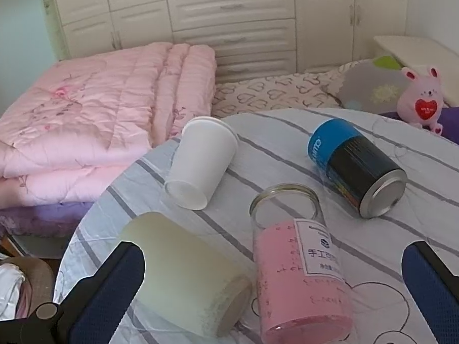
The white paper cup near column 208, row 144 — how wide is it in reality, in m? 0.060 meters
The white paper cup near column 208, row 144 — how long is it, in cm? 10.8 centimeters
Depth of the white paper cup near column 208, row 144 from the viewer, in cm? 34.7 centimeters
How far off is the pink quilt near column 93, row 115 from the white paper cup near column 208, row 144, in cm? 75.9 centimeters
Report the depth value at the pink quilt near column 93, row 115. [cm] 89.7 centimeters
